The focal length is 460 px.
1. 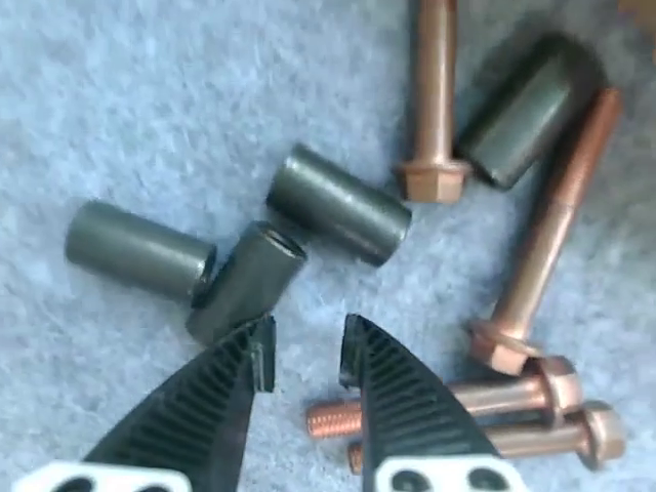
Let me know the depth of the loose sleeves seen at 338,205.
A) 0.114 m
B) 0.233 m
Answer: A
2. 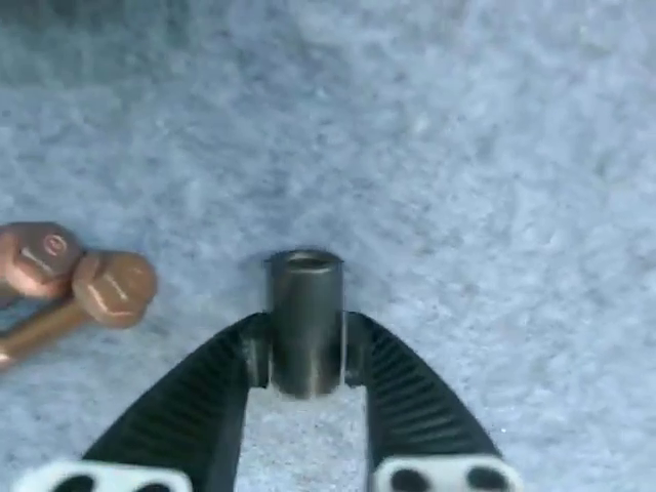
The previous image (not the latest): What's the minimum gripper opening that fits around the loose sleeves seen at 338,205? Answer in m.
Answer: 0.017 m
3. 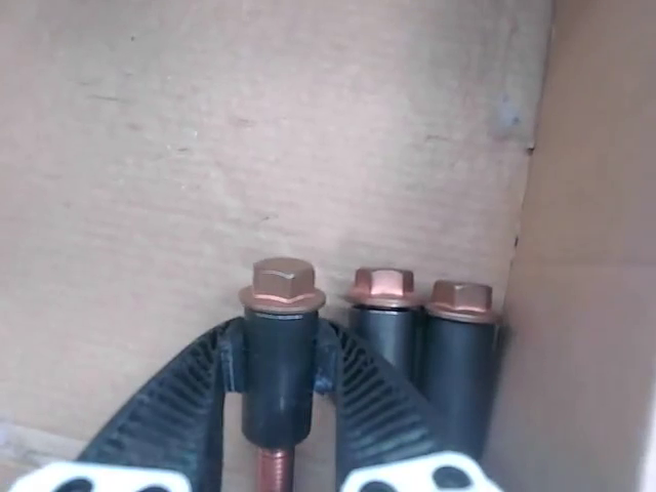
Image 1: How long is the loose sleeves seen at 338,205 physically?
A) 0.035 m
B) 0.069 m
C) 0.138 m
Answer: A
